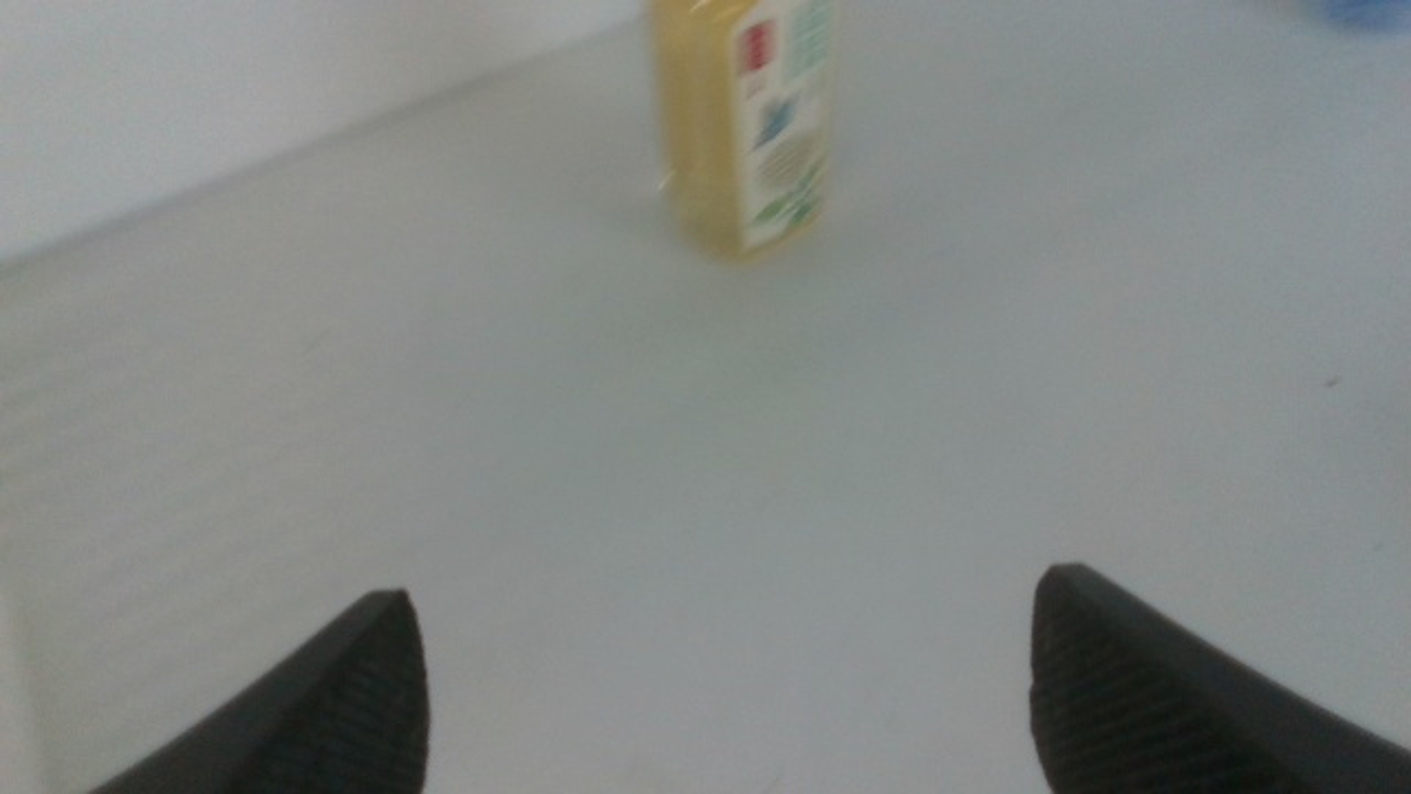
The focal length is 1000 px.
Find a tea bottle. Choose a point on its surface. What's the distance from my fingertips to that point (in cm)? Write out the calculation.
Where the fingertips would meet: at (738, 656), depth ≈ 11.9 cm
Tea bottle: at (750, 122), depth ≈ 36.7 cm
Ahead = object depth − fingertip depth = 36.7 − 11.9 = 24.8 cm
Right of the fingertips ≈ 1.3 cm
Down from the fingertips ≈ -13.2 cm
Total distance = √(ahead² + right² + down²) = √(24.8² + 1.3² + (-13.2)²) = 28.1 cm
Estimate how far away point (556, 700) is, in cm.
33.9
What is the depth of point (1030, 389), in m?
0.394
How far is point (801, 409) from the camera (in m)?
0.399
